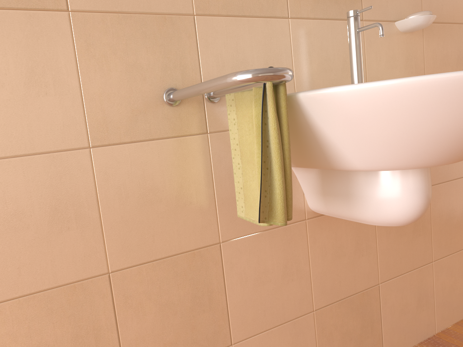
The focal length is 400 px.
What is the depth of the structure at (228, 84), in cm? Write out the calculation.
Endpoints: (165, 101), (292, 70)
Real size: about 25.1 cm
Size in the image = sqrt((292 - 165)^2 + (101 - 70)^2) = 131 px
Depth = focal length * real size / size in the image = 400 * 25.1 / 131 = 76.6 cm
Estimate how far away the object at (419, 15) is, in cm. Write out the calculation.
Endpoints: (406, 16), (432, 12)
Real size: about 7.9 cm
Size in the image = sqrt((432 - 406)^2 + (16 - 12)^2) = 26 px
Depth = focal length * real size / size in the image = 400 * 7.9 / 26 = 121.5 cm
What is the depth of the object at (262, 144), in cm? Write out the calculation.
Endpoints: (254, 87), (264, 225)
Real size: about 28.0 cm
Size in the image = sqrt((264 - 254)^2 + (225 - 87)^2) = 138 px
Depth = focal length * real size / size in the image = 400 * 28.0 / 138 = 81.2 cm
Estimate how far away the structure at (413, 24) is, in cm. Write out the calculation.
Endpoints: (396, 26), (436, 17)
Real size: about 12.3 cm
Size in the image = sqrt((436 - 396)^2 + (26 - 17)^2) = 41 px
Depth = focal length * real size / size in the image = 400 * 12.3 / 41 = 120.0 cm
